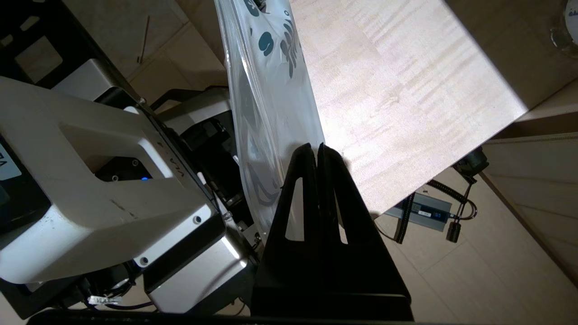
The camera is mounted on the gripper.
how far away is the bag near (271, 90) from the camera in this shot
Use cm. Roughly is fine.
roughly 16 centimeters
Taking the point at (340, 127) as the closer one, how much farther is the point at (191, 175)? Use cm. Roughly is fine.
roughly 14 centimeters
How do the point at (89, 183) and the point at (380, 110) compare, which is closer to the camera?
the point at (89, 183)
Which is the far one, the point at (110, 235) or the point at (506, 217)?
the point at (506, 217)
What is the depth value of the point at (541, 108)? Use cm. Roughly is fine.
roughly 26 centimeters
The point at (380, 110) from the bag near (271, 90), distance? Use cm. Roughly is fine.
roughly 16 centimeters
